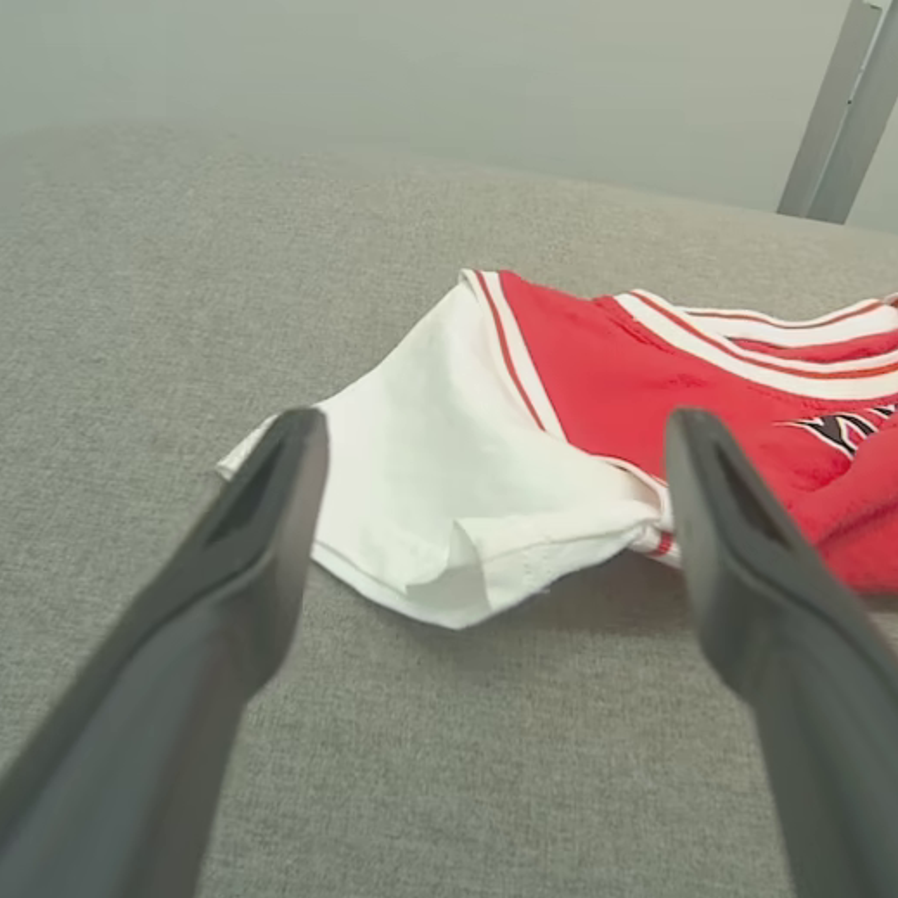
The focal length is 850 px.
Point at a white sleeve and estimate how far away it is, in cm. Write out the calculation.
Position in the image: (473, 481)
Endpoints: (356, 589), (537, 426)
Apparent size = √((537 - 356)² + (589 - 426)²) = 244 px
Actual size ≈ 7.2 cm
Distance from the camera = focal length · actual size / apparent size = 850 · 7.2 / 244 = 25.1 cm
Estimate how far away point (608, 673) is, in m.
0.232
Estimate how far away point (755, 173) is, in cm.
84.0
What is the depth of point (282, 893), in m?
0.188
